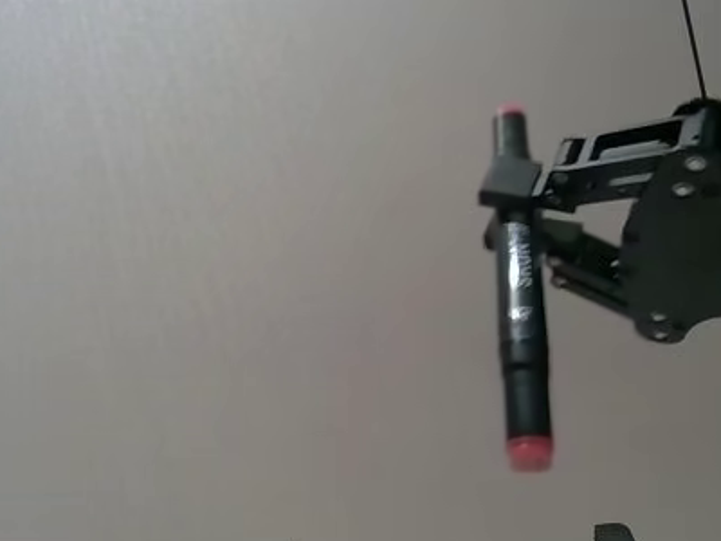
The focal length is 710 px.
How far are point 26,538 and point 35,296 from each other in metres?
0.12

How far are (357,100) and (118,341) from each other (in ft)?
0.65

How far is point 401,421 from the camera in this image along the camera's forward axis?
1.373 feet

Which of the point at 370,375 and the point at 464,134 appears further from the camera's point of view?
the point at 464,134

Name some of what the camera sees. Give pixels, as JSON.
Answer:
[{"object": "pen", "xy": [523, 336]}]

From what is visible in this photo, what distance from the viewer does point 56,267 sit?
0.39 metres

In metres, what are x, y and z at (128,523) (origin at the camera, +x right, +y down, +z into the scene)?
(-0.123, 0.135, 0.378)

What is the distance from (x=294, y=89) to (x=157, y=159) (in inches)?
3.54

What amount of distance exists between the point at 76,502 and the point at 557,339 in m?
0.30

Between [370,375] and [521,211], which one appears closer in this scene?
[521,211]

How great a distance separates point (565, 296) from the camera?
455 millimetres

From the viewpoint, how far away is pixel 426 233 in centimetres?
43.9

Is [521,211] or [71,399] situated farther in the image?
[71,399]

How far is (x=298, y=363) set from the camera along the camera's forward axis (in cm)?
41.0

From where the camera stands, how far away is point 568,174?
0.688 feet

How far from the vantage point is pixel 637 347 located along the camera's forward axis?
1.519 ft

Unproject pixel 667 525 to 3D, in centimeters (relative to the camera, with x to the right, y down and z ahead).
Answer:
(20.8, 17.2, 45.3)

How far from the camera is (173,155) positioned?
0.41m
